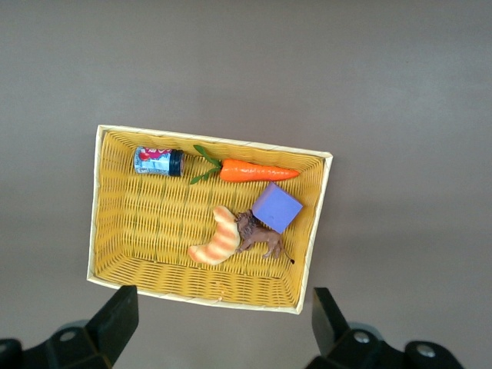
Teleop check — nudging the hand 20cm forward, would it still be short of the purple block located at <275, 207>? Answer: Yes
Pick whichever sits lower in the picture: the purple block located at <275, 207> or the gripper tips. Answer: The gripper tips
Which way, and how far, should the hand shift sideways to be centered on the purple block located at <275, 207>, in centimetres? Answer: Right by 6.0cm
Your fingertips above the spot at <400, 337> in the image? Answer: Yes
